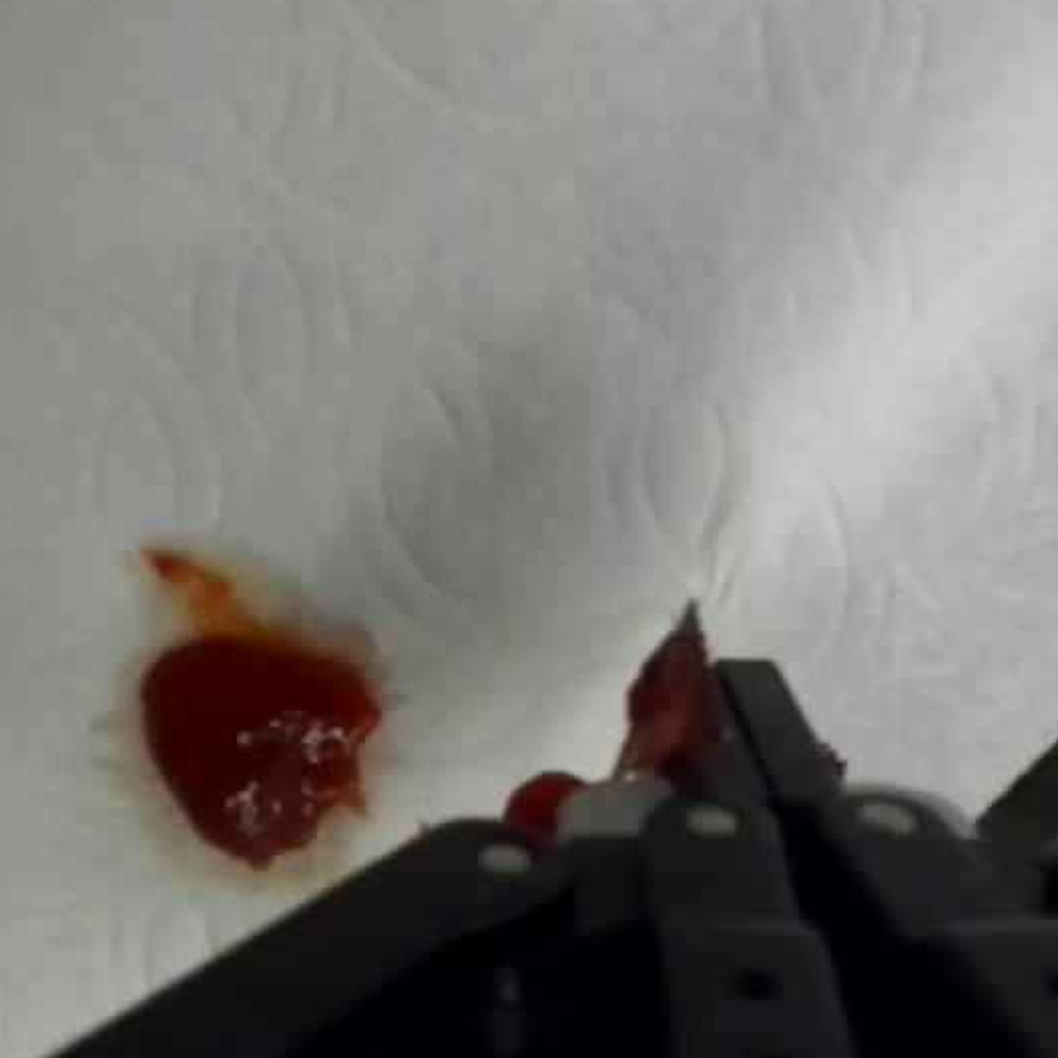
If you measured from the camera, would the paper @ x=591, y=179 or the red sachet @ x=673, y=701 be closer?
The red sachet

How far off is the red blob @ x=257, y=751 from whoever took this picture (inches)? Round it.
8 inches

